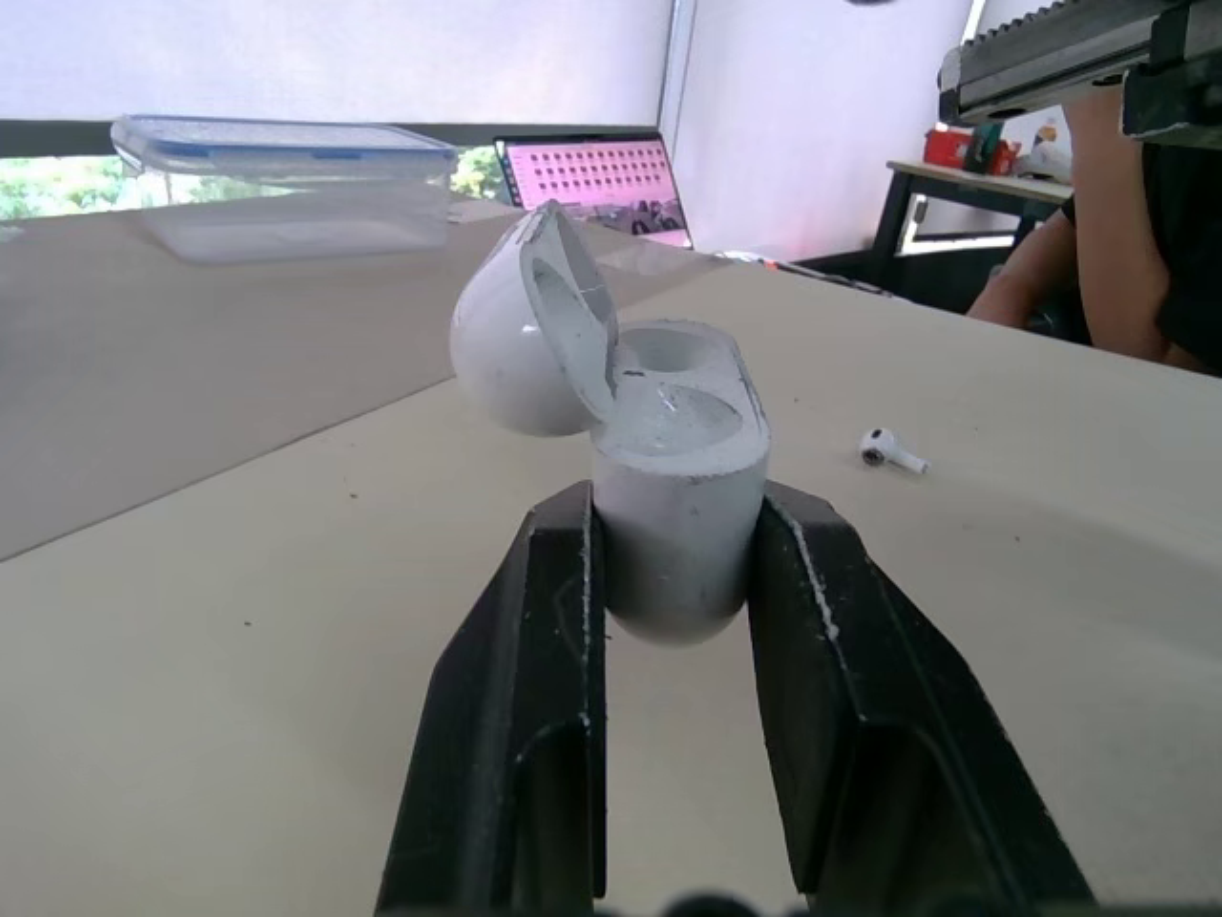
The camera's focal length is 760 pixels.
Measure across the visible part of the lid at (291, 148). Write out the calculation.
Actual span ≈ 20.3 cm
Edge pixels: (113, 141), (452, 156)
Span in the image = √((452 − 113)² + (156 − 141)²) = 339 px
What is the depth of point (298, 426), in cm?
28.6
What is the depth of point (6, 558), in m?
0.201
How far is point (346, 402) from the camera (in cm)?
30.8
